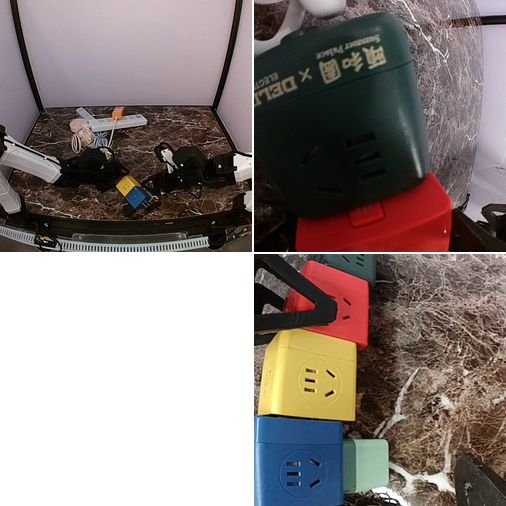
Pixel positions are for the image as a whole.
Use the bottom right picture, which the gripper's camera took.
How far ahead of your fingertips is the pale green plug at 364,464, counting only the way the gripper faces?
0.047m or so.
